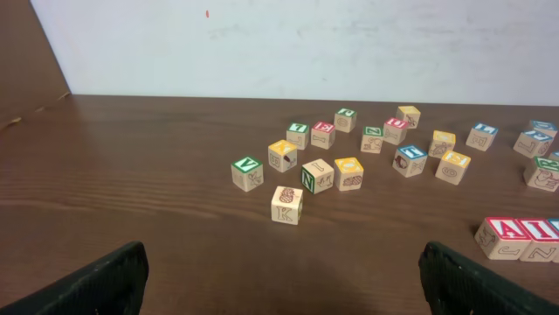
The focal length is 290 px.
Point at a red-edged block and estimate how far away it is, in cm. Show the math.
Location: (542, 249)
Edge pixels: (538, 218), (538, 261)
Size in pixels = 261 - 218 = 43 px
Actual size ≈ 4.1 cm
Depth = focal length · actual size / size in pixels = 290 · 4.1 / 43 = 27.7 cm
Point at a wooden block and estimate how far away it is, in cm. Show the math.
Location: (288, 196)
Edge pixels: (284, 222), (289, 187)
Size in pixels = √((289 - 284)² + (222 - 187)²) = 35 px
Actual size ≈ 3.9 cm
Depth = focal length · actual size / size in pixels = 290 · 3.9 / 35 = 32.3 cm
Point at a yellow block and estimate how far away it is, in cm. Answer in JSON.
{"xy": [282, 147], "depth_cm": 39.8}
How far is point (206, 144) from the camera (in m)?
0.46
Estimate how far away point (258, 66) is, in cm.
58.5
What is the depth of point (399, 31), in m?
0.53
